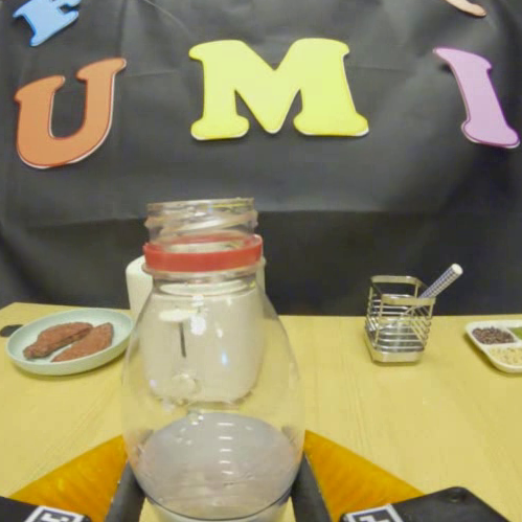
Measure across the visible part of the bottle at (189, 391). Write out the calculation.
Actual size ~ 5.3 cm
Endpoints: (123, 396), (298, 383)
Apparent size = sqrt((298 - 123)**2 + (396 - 383)**2) = 175 px
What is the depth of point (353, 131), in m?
0.52
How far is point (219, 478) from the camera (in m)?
0.09
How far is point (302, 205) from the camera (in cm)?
57.5
